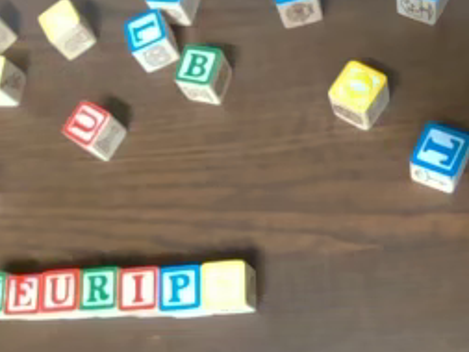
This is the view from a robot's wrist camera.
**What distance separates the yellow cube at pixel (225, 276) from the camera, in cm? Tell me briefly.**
Estimated at 39.3 centimetres.

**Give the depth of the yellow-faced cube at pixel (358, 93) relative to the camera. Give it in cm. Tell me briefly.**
Estimated at 39.9 centimetres.

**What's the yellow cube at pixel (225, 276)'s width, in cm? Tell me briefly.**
About 3.5 centimetres.

